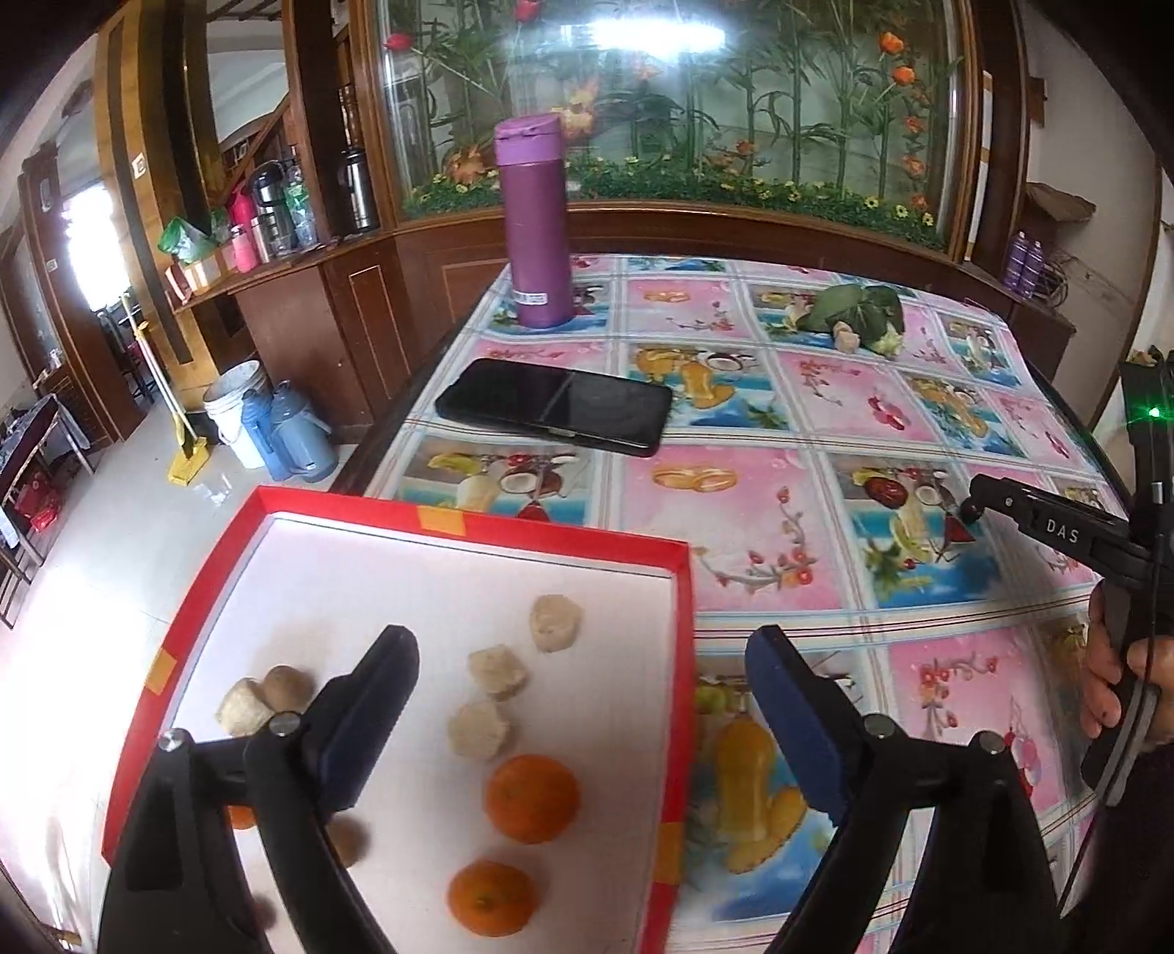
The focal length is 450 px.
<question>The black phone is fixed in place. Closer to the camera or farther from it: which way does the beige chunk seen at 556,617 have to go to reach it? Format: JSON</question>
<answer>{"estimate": "farther"}</answer>
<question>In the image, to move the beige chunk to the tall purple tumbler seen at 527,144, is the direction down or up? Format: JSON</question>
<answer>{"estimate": "up"}</answer>
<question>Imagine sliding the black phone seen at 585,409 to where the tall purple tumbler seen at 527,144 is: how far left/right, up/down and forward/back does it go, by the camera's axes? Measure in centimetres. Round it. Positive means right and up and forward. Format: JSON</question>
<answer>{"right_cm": -5, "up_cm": 25, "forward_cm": -2}</answer>
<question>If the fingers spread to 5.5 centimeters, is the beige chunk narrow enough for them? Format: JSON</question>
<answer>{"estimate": true}</answer>
